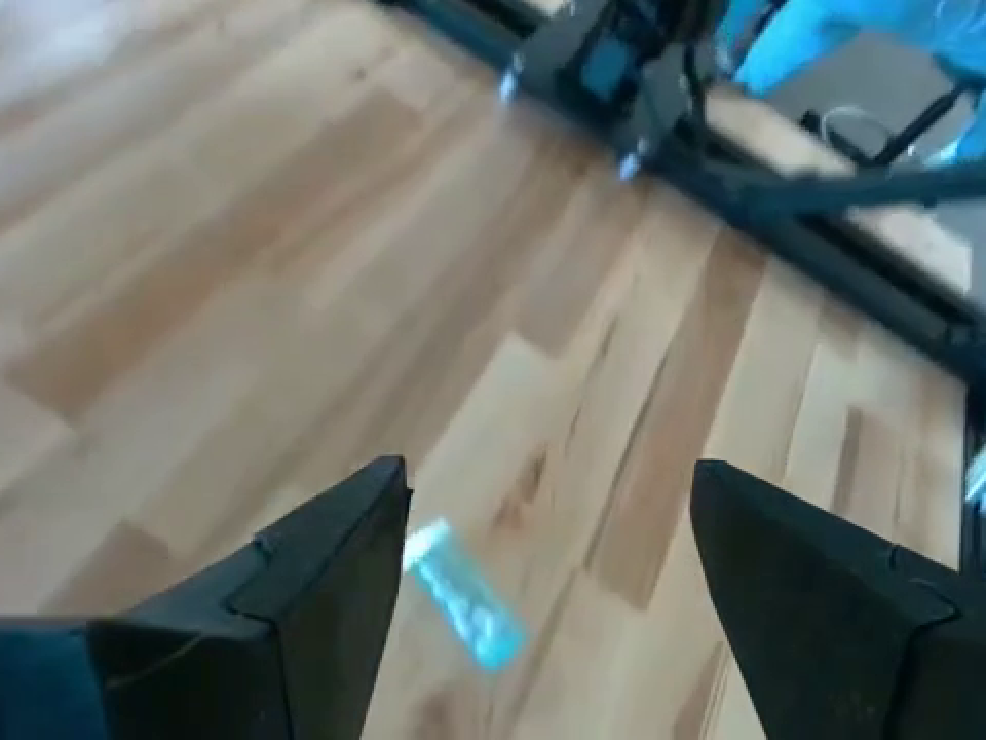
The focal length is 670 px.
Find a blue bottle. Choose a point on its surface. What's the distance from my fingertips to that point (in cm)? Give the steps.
Where the fingertips would meet: at (563, 491), depth ~ 11.0 cm
Blue bottle: at (440, 564), depth ~ 29.6 cm
Forward = object depth - fingertip depth = 29.6 - 11.0 = 18.6 cm
Right of the fingertips ~ -3.7 cm
Down from the fingertips ~ 6.5 cm
Total distance = sqrt(forward**2 + right**2 + down**2) = sqrt(18.6**2 + (-3.7)**2 + 6.5**2) = 20.0 cm
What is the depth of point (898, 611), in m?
0.06
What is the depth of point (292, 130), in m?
0.40
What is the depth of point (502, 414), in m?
0.35
